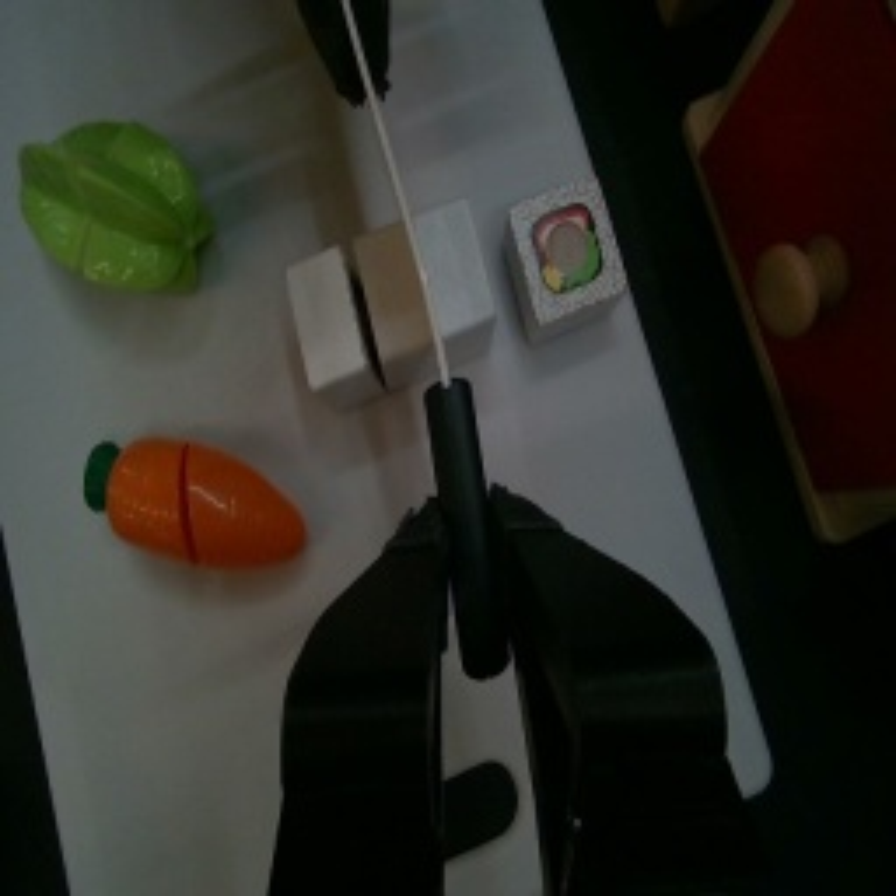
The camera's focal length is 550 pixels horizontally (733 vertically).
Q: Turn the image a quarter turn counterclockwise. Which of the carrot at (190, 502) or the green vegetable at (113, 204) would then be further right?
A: the carrot
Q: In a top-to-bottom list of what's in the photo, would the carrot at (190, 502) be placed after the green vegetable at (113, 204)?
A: yes
